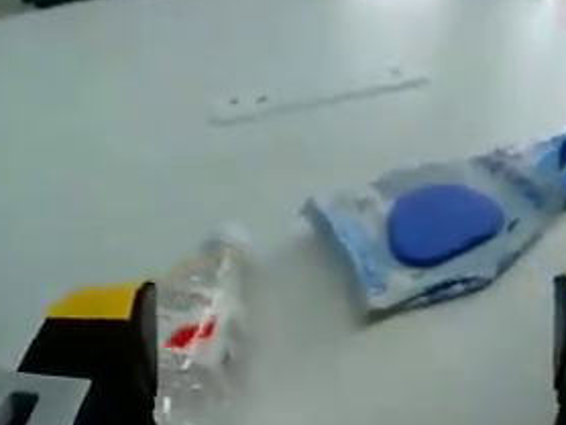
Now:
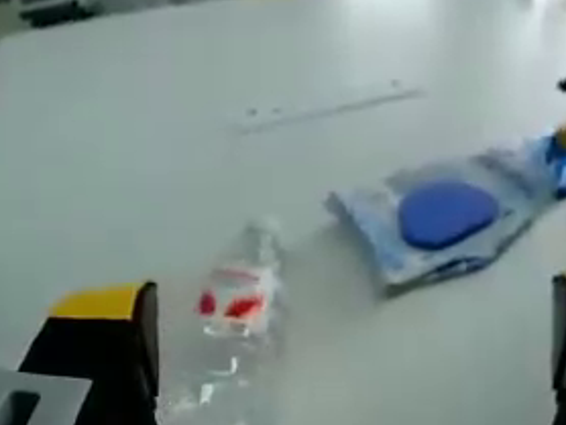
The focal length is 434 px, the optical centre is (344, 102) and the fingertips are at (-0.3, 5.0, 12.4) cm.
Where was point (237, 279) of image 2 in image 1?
[189, 301]
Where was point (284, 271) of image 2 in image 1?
[246, 291]
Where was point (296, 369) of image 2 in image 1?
[256, 405]
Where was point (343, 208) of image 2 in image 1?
[321, 217]
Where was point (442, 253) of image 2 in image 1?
[435, 271]
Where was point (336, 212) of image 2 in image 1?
[314, 222]
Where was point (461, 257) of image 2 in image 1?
[457, 277]
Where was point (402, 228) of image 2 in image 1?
[390, 240]
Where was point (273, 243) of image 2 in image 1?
[237, 258]
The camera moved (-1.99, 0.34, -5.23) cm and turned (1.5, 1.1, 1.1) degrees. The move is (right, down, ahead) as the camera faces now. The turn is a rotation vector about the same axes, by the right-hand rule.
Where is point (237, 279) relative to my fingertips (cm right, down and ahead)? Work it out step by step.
Same point in image 1: (189, 301)
Lens distortion: too large to triangulate
Estimated depth: about 26.3 cm
Right of the camera: about -7.0 cm
Down from the camera: about 11.7 cm
From the fingertips = (right, down, depth) - fingertips = (-7.0, 11.7, 26.3) - (-0.3, 5.0, 12.4) = (-6.7, 6.7, 13.9) cm
Between the fingers? no
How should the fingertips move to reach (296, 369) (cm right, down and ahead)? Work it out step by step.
Same point in image 1: (256, 405)
Lens distortion: too large to triangulate
Estimated depth: about 26.0 cm
Right of the camera: about -3.3 cm
Down from the camera: about 18.6 cm
From the fingertips = (right, down, depth) - fingertips = (-3.3, 18.6, 26.0) - (-0.3, 5.0, 12.4) = (-3.0, 13.6, 13.6) cm
Between the fingers? no
